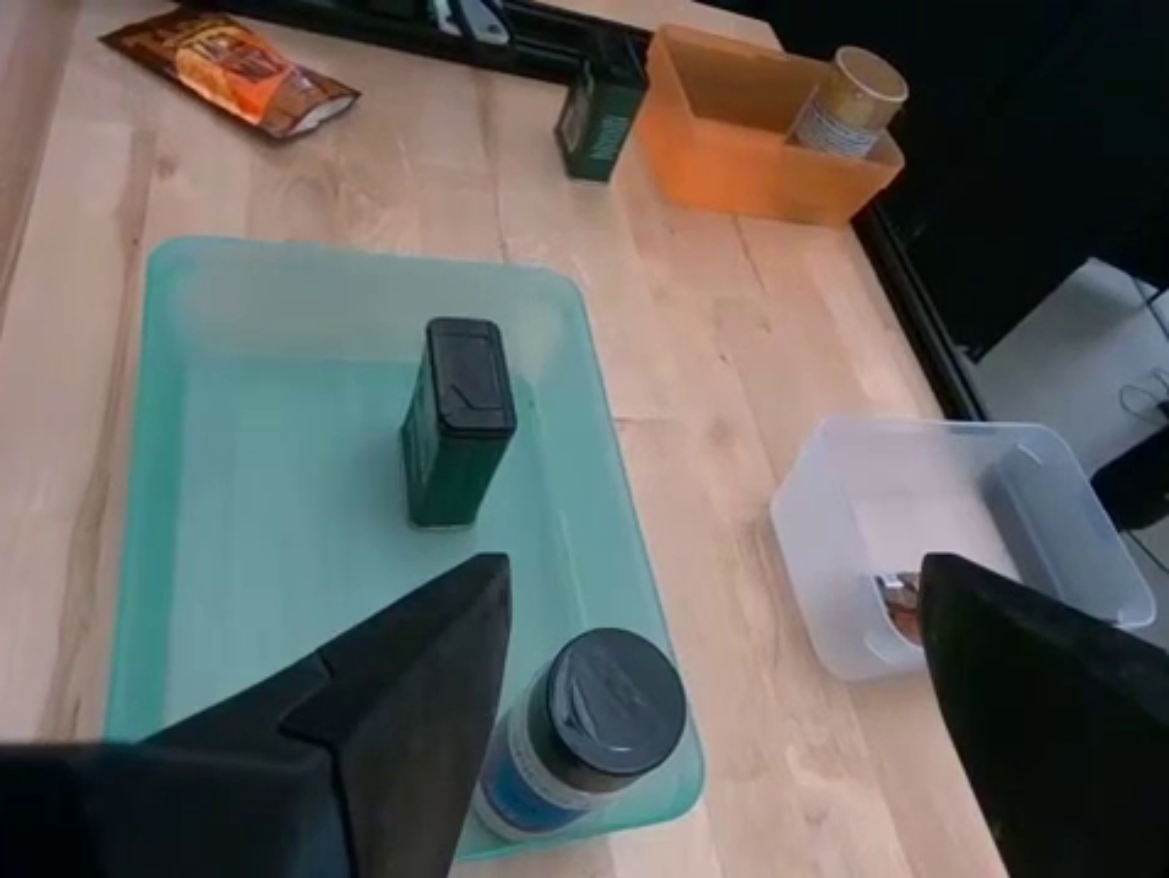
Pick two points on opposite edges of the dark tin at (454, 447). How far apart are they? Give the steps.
Actual size ≈ 9.8 cm
Opposite edges: (436, 528), (484, 320)
Apparent size = sqrt((484 - 436)^2 + (528 - 320)^2) = 213 px
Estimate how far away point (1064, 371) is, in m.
2.27
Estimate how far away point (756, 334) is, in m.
0.53
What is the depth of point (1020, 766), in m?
0.08
